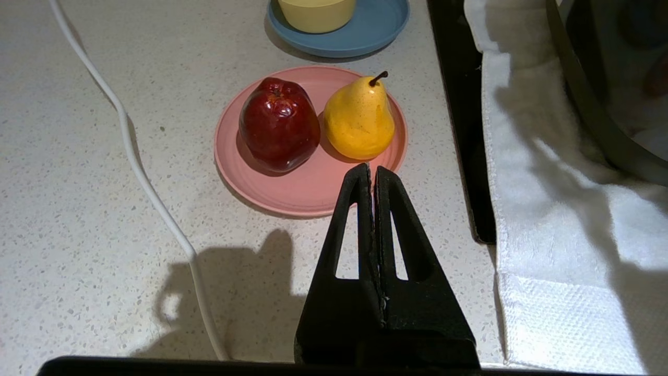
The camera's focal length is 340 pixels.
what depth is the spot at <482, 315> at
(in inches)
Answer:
11.3in
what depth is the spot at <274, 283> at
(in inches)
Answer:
11.8in
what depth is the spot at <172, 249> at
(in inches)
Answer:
12.4in
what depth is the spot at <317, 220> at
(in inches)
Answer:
13.0in
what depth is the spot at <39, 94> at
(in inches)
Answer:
16.3in
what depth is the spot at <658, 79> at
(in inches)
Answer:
10.6in
